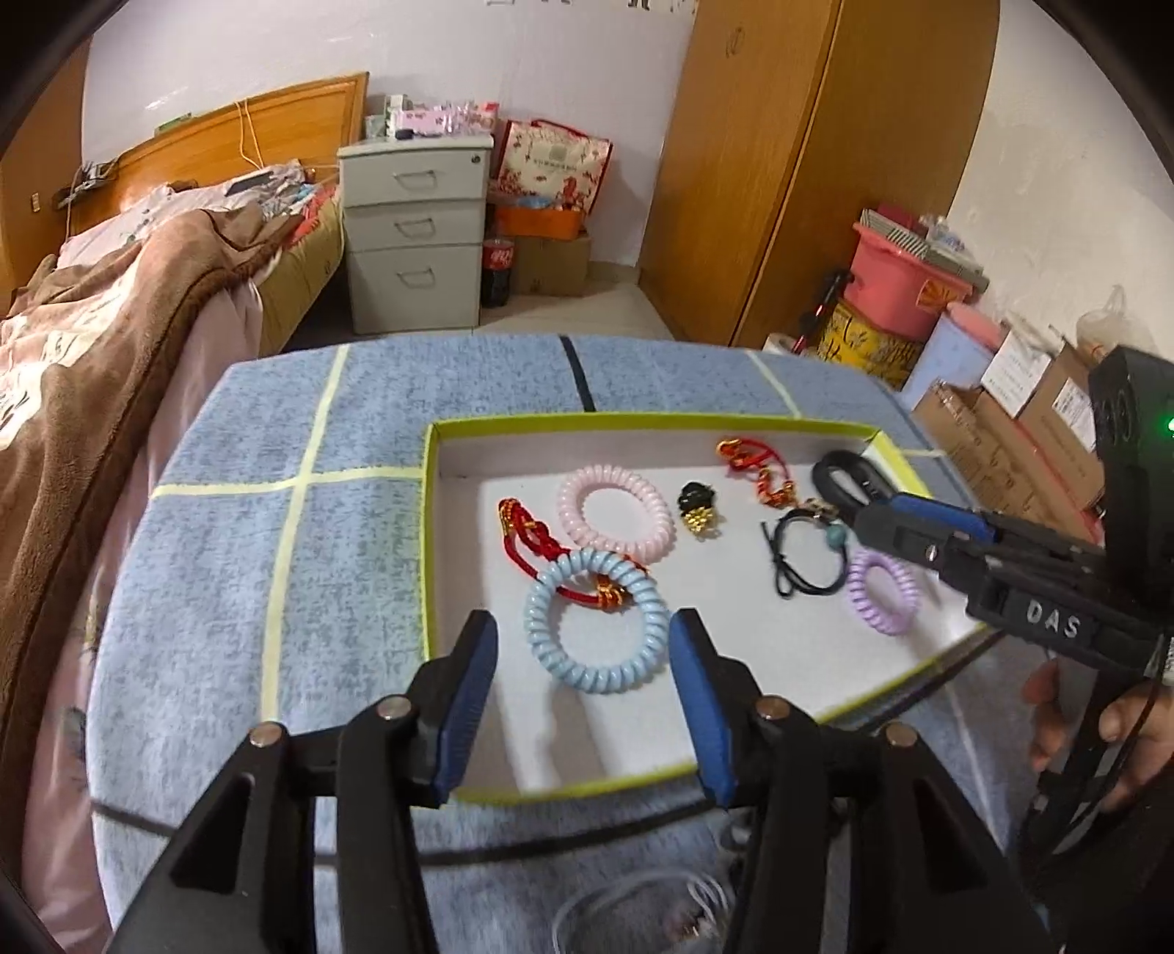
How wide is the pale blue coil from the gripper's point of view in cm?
5.2 centimeters
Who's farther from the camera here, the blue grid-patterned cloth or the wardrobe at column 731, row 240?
the wardrobe
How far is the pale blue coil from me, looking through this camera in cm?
15.4 centimeters
